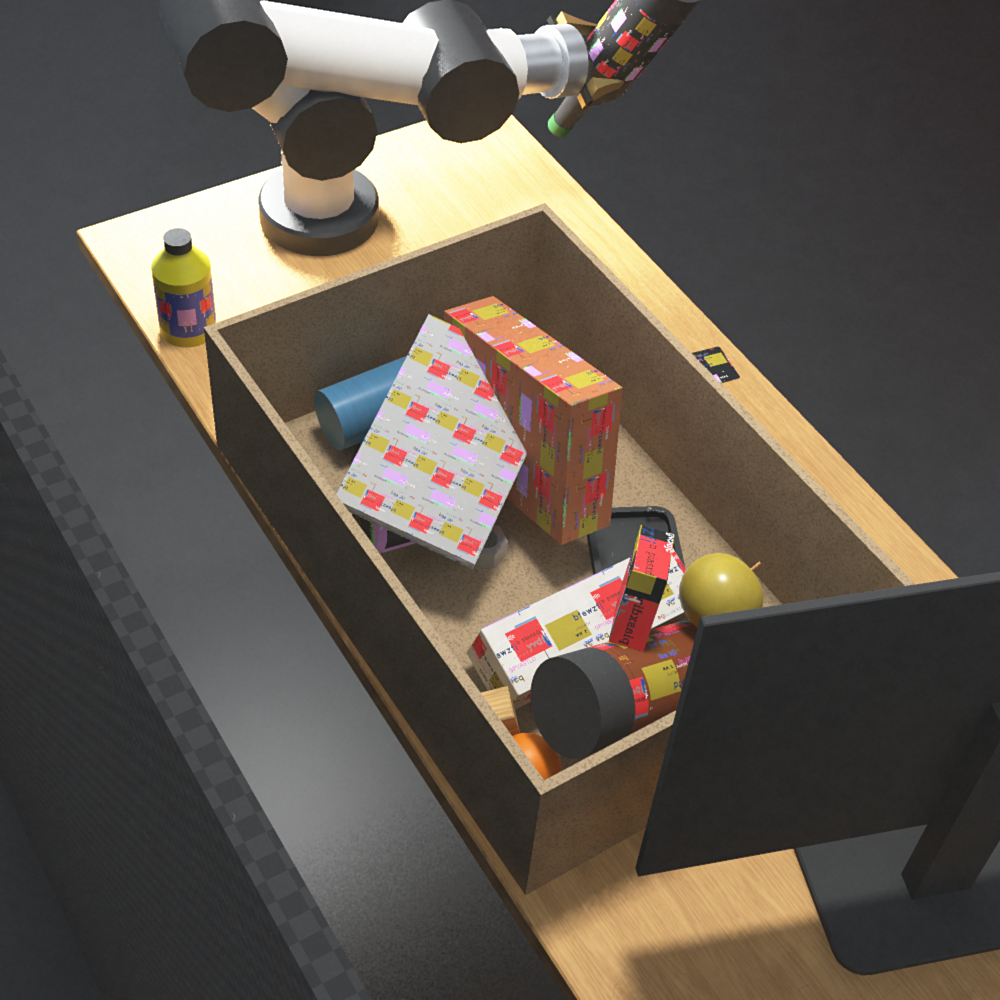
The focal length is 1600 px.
The distance from the bottle seen at (183, 290) to the box seen at (549, 418) is 0.47 meters.
The bottle seen at (183, 290) has a width of 0.06 meters.
Measured from the camera, the closer of the box seen at (549, 418) and the bottle seen at (183, 290) is the box.
